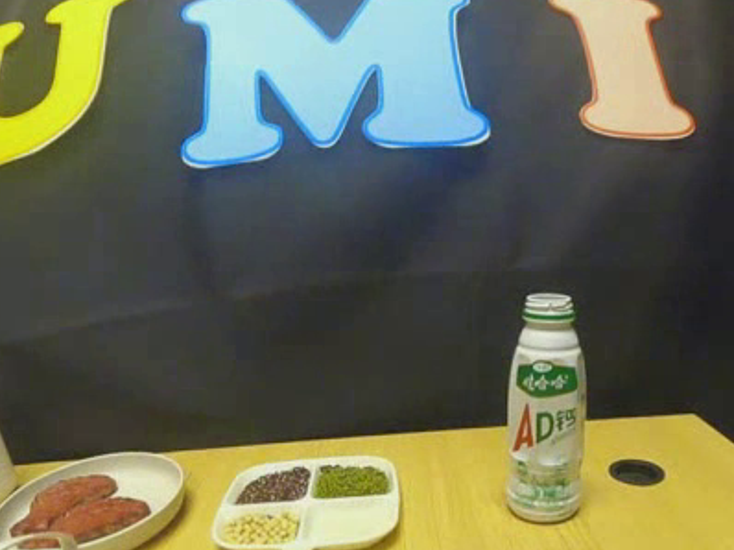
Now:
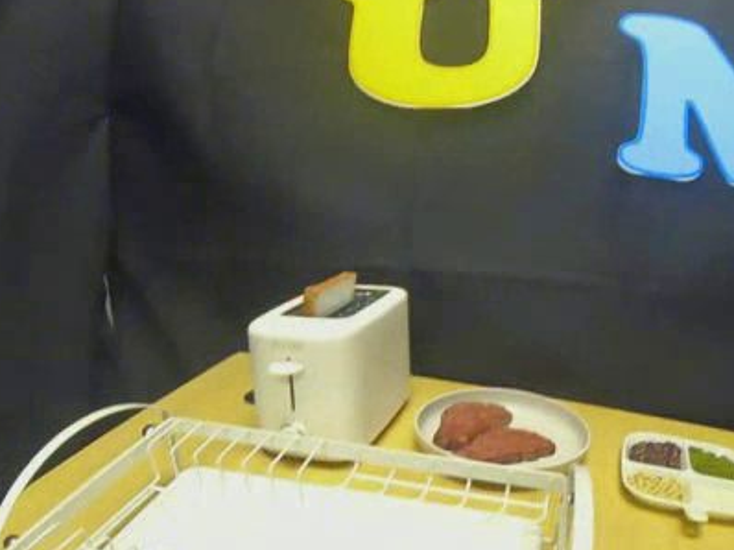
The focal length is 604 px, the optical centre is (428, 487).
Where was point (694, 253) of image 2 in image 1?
[288, 239]
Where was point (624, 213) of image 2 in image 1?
[202, 214]
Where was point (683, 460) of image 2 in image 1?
[307, 486]
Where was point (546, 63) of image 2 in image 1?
[111, 80]
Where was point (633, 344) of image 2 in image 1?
[246, 363]
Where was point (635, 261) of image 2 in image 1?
[221, 267]
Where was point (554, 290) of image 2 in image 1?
[142, 325]
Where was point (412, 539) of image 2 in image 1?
out of view
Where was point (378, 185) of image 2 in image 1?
out of view
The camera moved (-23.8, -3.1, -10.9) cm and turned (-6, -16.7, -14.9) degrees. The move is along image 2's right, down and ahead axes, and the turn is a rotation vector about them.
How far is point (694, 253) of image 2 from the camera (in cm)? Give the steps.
In image 1: (288, 239)
Lens distortion: too large to triangulate
Depth ≈ 68.5 cm
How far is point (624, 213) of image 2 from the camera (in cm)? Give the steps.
In image 1: (202, 214)
Lens distortion: too large to triangulate
Depth ≈ 68.0 cm
